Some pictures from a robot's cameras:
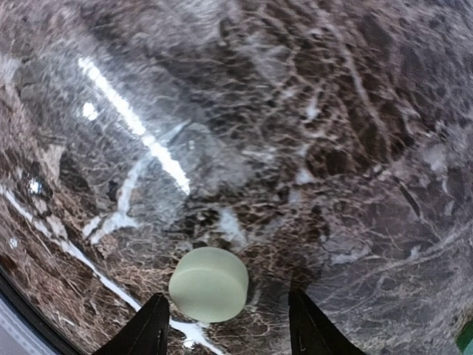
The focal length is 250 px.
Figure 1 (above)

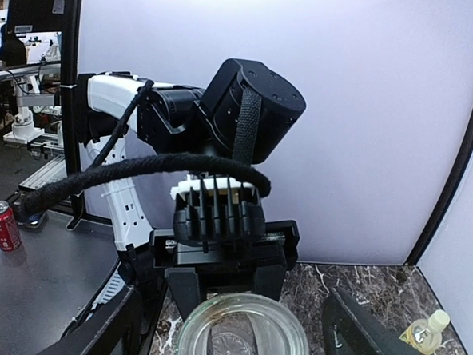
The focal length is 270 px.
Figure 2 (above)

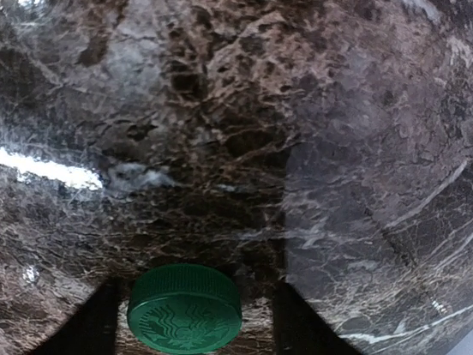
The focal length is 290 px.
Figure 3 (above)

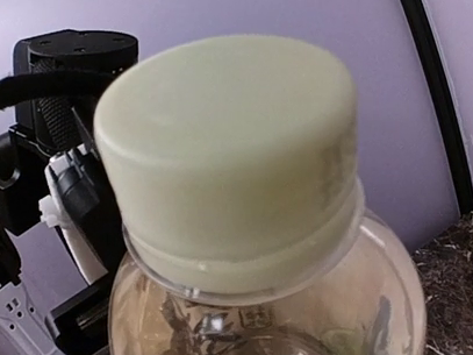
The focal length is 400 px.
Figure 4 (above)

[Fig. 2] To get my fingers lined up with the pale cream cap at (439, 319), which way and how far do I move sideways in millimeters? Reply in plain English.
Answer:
The left-right offset of the pale cream cap at (439, 319) with respect to the end effector is 290 millimeters to the right.
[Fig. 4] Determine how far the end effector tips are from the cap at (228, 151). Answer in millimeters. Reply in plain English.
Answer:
From the end effector fingertips to the cap at (228, 151) it is 58 millimeters.
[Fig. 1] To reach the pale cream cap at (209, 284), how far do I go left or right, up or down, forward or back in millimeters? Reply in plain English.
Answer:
In gripper coordinates, the offset from the fingertips to the pale cream cap at (209, 284) is 7 millimeters to the left, 17 millimeters up and 3 millimeters back.
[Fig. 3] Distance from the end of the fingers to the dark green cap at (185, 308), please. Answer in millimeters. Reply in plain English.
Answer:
From the end effector fingertips to the dark green cap at (185, 308) it is 11 millimeters.
